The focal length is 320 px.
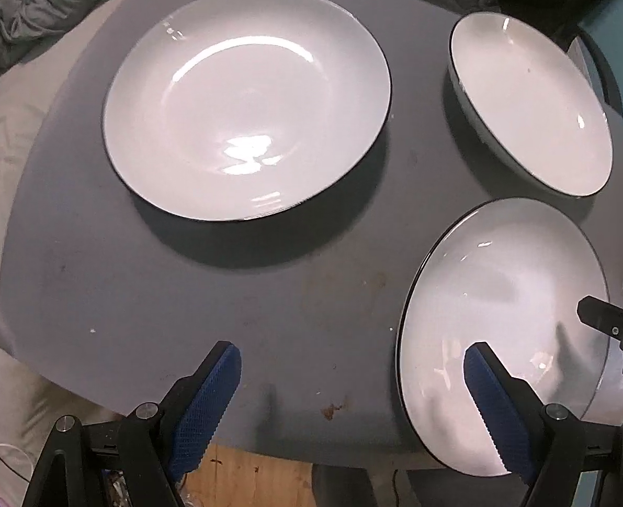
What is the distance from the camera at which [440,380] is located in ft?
0.530

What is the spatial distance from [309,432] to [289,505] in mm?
897

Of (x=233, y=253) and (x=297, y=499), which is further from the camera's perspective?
(x=297, y=499)

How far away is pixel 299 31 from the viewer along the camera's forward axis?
0.598ft

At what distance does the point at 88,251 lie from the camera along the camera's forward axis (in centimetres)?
17.2

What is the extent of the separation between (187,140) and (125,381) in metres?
0.151

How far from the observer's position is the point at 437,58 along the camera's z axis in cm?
20.9

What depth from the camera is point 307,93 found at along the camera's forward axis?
18.5 cm

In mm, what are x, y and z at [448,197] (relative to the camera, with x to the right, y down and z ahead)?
(88, -37, 193)

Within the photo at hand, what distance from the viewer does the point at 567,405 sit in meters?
0.149

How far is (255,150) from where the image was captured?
0.179m

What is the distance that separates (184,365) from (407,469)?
15.2cm

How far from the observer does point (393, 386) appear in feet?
0.572

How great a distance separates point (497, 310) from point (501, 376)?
111 mm

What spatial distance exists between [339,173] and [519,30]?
23.6cm

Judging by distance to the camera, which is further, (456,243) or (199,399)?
(456,243)

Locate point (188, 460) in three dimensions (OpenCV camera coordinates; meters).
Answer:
(-0.035, 0.055, 0.069)

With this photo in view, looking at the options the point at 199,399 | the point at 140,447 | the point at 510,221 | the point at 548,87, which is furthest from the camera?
the point at 548,87

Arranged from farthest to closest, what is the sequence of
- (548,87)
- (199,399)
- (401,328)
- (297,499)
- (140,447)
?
1. (297,499)
2. (548,87)
3. (401,328)
4. (199,399)
5. (140,447)

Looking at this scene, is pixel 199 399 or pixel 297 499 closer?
pixel 199 399

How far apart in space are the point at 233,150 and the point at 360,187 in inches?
3.12

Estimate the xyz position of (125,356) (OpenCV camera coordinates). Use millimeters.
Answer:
(-115, 61, 165)

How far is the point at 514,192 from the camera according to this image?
0.646 ft
